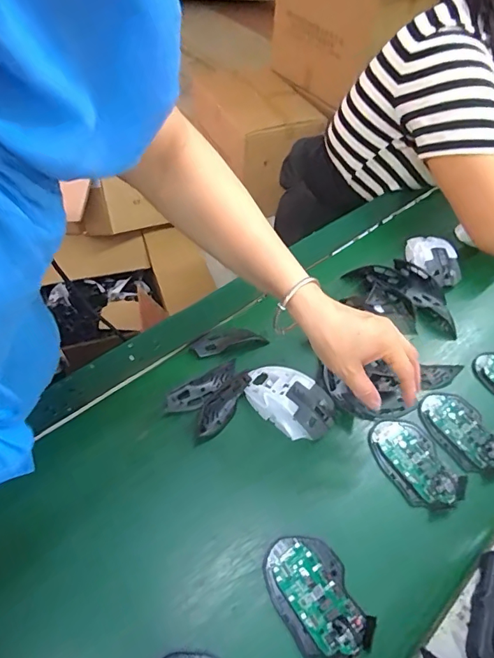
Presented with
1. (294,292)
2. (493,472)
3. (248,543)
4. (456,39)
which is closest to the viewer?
(294,292)

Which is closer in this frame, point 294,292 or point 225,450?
point 294,292

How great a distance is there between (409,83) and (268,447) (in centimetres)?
59.3

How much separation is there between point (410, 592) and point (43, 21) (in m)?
0.528

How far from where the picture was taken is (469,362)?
608mm

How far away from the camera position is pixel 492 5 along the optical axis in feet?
2.113

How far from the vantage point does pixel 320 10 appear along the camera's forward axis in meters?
1.646

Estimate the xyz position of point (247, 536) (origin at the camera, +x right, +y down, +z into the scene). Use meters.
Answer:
(0.000, 0.216, 0.462)

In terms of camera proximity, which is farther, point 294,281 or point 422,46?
point 422,46

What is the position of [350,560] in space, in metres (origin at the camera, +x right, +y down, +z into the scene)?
(0.108, 0.242, 0.463)

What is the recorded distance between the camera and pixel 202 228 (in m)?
0.420

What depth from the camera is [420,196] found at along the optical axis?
83.5 cm

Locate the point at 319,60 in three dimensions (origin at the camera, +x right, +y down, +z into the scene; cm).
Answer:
(28.5, -105.1, 174.3)

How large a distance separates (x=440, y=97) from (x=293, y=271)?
0.456m

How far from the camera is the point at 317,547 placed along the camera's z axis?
0.442 metres

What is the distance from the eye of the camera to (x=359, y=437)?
531 mm

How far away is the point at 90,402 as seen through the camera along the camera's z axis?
1.752ft

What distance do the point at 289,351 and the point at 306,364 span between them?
2.9 cm

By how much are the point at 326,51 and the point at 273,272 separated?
5.411 feet

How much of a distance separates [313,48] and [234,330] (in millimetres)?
1605

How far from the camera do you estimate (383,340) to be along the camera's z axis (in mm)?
405

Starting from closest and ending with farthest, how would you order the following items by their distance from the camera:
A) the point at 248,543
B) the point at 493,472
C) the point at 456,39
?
the point at 248,543 → the point at 493,472 → the point at 456,39

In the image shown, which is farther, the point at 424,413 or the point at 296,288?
the point at 424,413
